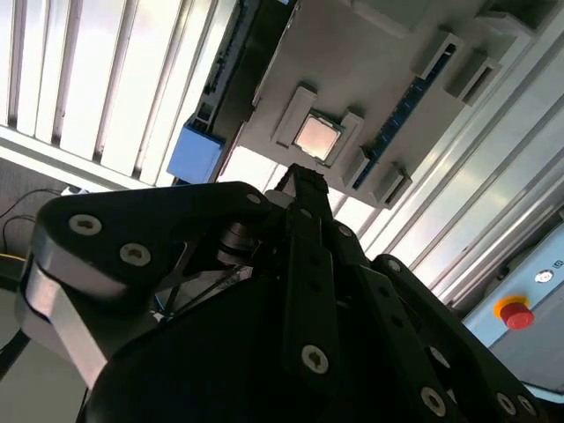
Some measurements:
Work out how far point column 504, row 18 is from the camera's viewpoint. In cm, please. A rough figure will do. approximately 23cm
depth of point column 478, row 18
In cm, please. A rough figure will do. approximately 26cm
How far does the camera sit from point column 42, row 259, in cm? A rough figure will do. approximately 7cm
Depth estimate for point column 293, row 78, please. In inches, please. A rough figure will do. approximately 11in
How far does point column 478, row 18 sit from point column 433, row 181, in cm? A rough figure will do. approximately 15cm
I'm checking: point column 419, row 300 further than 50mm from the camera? yes
